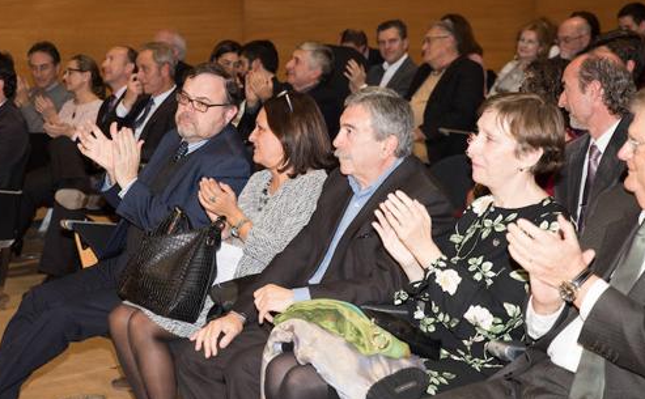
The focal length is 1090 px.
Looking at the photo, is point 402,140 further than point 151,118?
No

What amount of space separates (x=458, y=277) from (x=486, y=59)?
8452mm

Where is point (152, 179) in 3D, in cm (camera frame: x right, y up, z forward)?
(-69, 8, 442)

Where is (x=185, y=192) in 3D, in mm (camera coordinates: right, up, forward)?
(-526, 25, 4171)

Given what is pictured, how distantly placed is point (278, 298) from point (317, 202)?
1.61 ft

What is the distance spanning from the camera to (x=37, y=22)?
9.21 m

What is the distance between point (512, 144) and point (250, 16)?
24.3 ft

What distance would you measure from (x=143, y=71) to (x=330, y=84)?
155cm

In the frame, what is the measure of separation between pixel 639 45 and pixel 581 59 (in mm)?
817

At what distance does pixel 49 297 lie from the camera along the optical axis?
4.23 meters

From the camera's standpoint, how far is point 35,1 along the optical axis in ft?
30.2

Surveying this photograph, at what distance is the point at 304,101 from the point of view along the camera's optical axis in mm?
3920

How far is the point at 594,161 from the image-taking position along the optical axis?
3846 mm

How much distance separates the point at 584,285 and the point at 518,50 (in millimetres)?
5667

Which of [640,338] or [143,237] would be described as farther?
[143,237]

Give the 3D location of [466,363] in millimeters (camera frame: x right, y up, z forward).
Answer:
(391, -444, 2971)

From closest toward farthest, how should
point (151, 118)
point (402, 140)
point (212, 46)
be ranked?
point (402, 140) < point (151, 118) < point (212, 46)

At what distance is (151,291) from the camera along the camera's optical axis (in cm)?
366

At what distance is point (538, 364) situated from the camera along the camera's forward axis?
2.76m

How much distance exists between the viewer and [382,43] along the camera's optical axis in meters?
8.80

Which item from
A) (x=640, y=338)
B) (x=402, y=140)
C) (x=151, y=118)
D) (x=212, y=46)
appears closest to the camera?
(x=640, y=338)

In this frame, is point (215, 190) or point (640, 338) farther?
point (215, 190)

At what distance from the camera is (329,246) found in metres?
3.59
